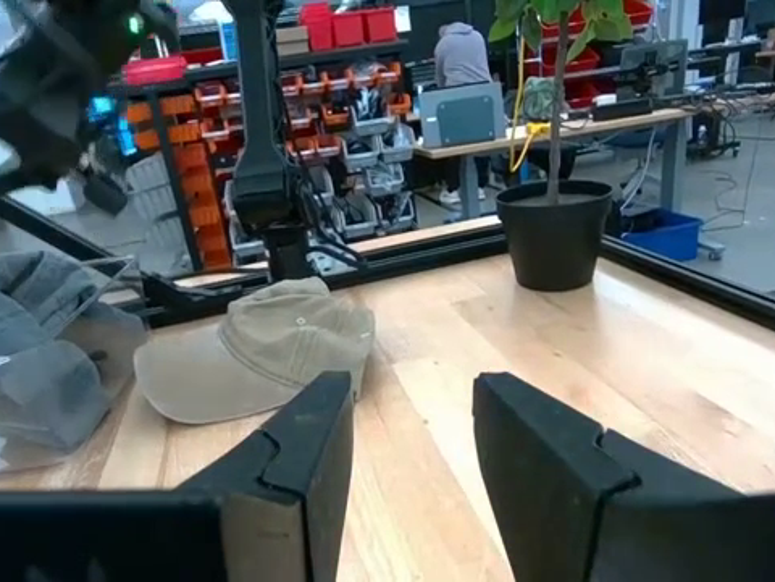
How far left or right should I steer the arm to line up with the beige hat?
A: left 12.5 centimeters
B: right 12.5 centimeters
=> A
Along the gripper's pointing direction, would the beige hat lie beyond a 50 centimeters advance?
A: Yes
B: No
=> B
